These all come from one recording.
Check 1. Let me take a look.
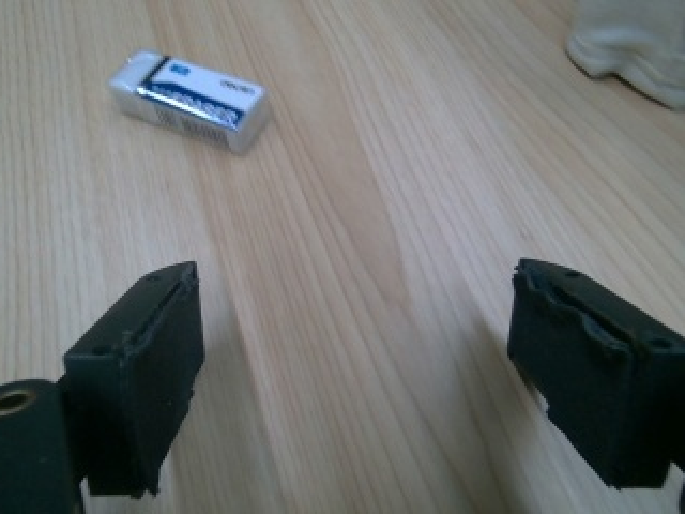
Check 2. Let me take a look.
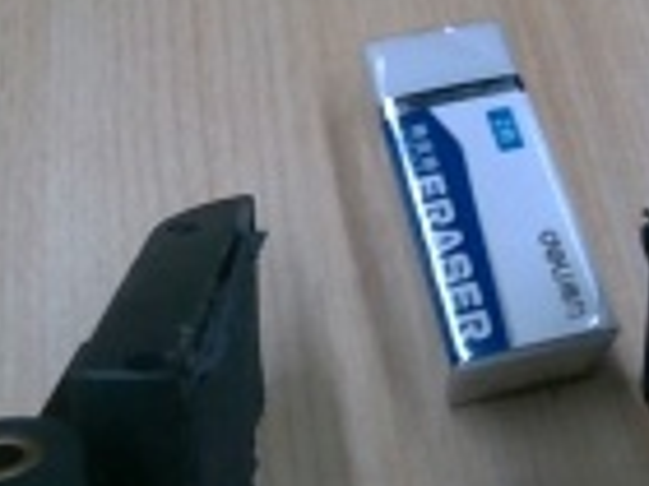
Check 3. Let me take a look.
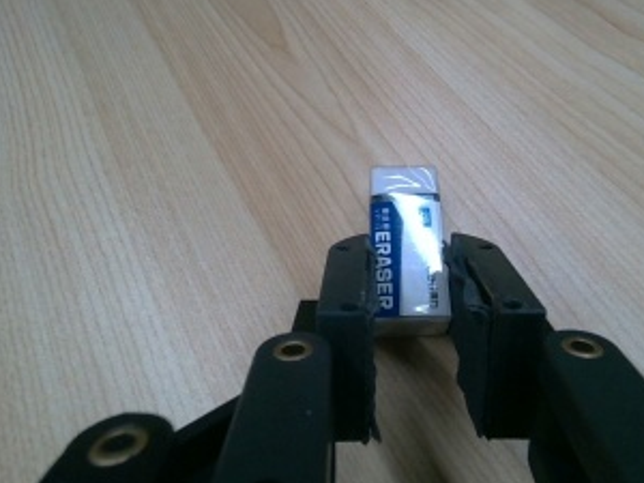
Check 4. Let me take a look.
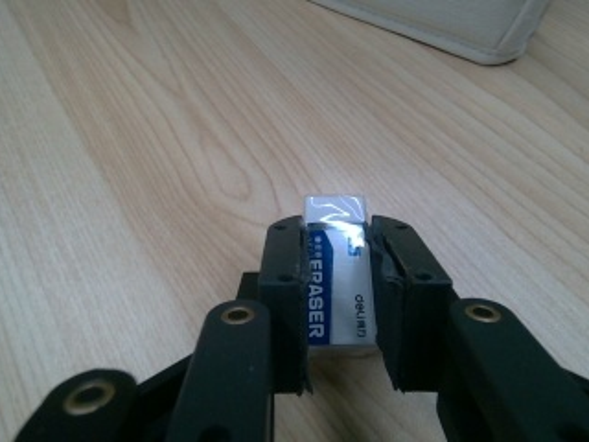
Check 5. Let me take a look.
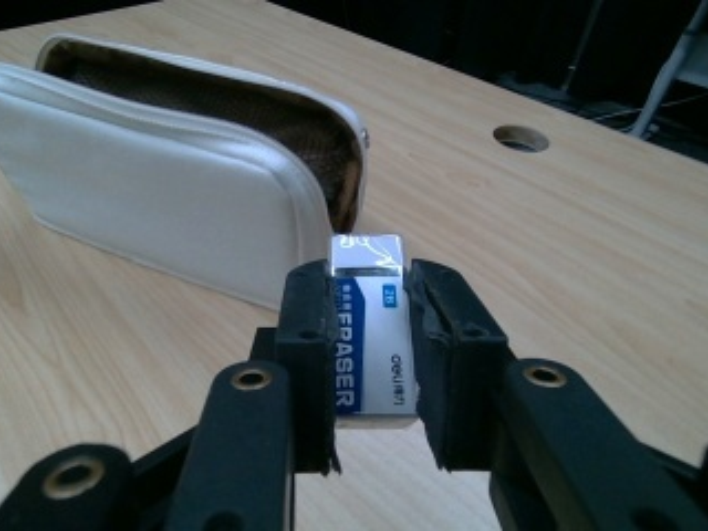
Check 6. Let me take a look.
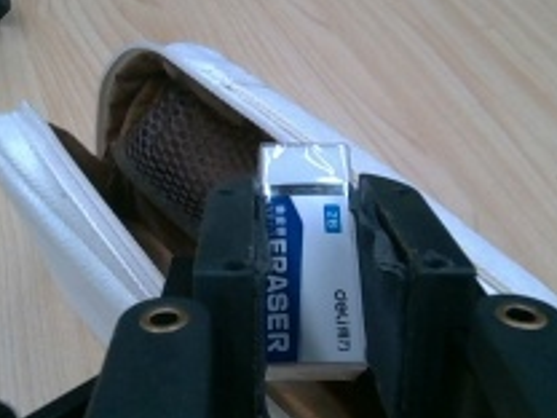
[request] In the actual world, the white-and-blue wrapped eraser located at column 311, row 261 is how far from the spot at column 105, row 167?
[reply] Around 150 mm.
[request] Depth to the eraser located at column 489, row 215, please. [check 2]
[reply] Around 105 mm.
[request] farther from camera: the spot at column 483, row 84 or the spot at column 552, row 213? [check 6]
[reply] The spot at column 483, row 84.
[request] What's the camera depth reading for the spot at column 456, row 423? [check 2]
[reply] Around 107 mm.
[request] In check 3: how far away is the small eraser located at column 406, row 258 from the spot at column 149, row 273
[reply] Around 72 mm.
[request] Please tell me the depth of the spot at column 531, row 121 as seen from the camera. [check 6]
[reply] Around 343 mm.
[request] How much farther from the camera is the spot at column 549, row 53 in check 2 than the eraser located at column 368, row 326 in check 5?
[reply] 44 mm.
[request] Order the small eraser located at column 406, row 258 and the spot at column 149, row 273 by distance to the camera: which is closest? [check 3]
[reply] The small eraser located at column 406, row 258.
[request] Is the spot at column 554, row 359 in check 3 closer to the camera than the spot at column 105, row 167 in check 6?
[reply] Yes.
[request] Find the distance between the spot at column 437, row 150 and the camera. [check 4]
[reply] Around 136 mm.
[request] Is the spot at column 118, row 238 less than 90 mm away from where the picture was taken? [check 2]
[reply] No.
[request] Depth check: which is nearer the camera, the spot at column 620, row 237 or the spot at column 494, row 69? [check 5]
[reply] The spot at column 620, row 237.
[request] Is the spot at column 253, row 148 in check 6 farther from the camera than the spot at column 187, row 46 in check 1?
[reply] Yes.
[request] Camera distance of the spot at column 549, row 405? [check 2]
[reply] Around 107 mm.
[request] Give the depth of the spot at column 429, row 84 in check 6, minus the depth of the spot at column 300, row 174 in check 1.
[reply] 223 mm.
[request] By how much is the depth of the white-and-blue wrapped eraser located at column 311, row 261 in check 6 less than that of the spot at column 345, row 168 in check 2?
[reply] 34 mm.
